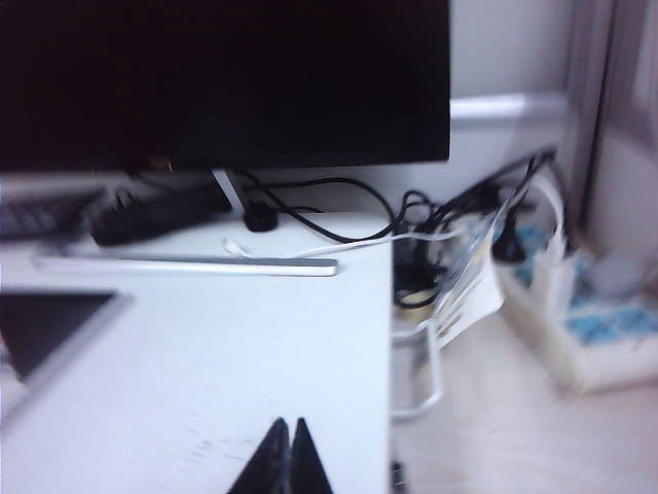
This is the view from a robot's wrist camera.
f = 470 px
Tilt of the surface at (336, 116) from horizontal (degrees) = 87
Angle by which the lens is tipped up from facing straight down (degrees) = 65
